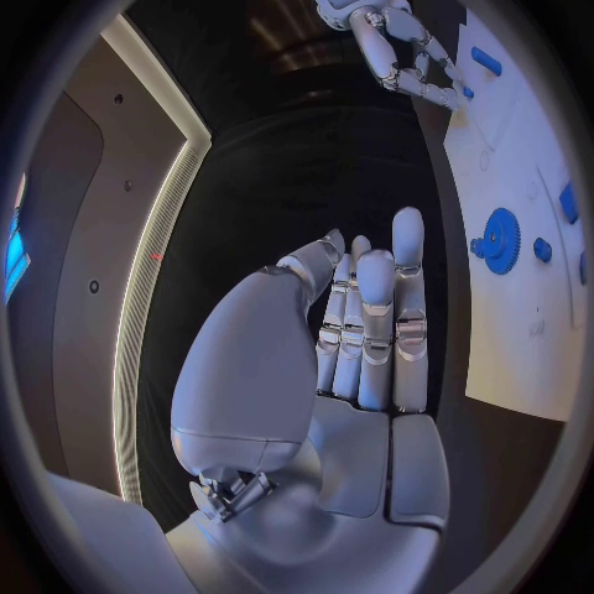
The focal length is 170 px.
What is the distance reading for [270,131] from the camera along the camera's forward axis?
3.232 feet

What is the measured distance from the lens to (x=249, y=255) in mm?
761

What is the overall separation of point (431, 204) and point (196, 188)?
1.65m

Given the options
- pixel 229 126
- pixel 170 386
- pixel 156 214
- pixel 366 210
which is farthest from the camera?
pixel 229 126

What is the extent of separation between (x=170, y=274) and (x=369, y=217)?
4.230 feet

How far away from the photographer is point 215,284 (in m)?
0.80

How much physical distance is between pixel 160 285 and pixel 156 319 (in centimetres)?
22.4

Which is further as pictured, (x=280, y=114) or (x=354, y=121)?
(x=280, y=114)

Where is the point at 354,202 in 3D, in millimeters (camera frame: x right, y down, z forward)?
(229, -319, 632)

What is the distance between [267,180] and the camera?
2.782 ft

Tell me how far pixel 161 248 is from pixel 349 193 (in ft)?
4.59

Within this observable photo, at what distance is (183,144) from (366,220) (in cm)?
164.1

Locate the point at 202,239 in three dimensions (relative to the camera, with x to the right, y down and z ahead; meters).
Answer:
(-0.616, -0.300, 0.941)

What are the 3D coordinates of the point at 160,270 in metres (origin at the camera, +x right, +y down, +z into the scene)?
(-1.135, -0.183, 1.089)

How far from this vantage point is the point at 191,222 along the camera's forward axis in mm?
1058

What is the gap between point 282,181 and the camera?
804mm

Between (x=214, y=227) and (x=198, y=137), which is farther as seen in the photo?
(x=198, y=137)

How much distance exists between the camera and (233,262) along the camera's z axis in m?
0.79

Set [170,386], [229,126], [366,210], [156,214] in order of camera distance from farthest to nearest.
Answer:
1. [229,126]
2. [156,214]
3. [170,386]
4. [366,210]

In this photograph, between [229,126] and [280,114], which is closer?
[280,114]

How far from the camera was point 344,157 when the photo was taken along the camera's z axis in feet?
2.30

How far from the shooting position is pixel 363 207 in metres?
0.61

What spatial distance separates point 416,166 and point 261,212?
770 millimetres
